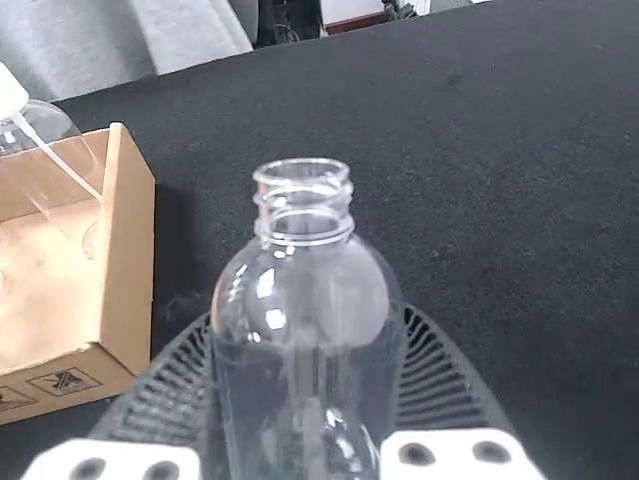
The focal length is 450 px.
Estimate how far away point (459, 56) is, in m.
0.316
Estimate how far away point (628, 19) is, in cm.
30.4
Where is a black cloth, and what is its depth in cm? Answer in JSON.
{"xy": [482, 122], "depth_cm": 27.8}
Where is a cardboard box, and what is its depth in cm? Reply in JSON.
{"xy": [74, 310], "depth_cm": 25.3}
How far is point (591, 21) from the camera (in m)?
0.310
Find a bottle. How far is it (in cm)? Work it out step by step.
Pixel: (47, 160)
Edges: (20, 191), (74, 126)
Span in pixels = √((74 - 20)² + (191 - 126)²) = 85 px
Actual span ≈ 4.4 cm
Distance = focal length × actual span / span in pixels = 450 × 4.4 / 85 = 23.3 cm
